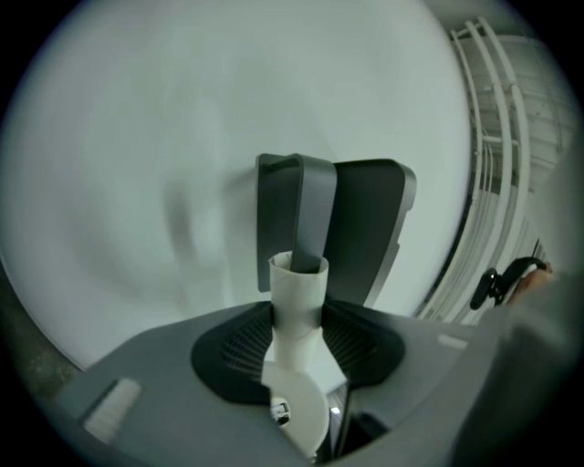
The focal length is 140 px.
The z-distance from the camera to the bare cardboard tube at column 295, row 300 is 0.08 meters.
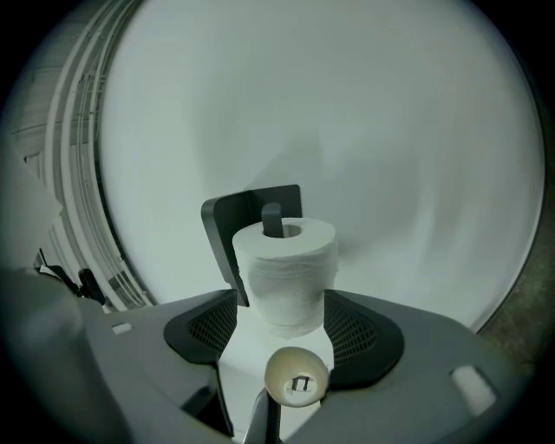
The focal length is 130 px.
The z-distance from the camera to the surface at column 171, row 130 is 0.15 meters.
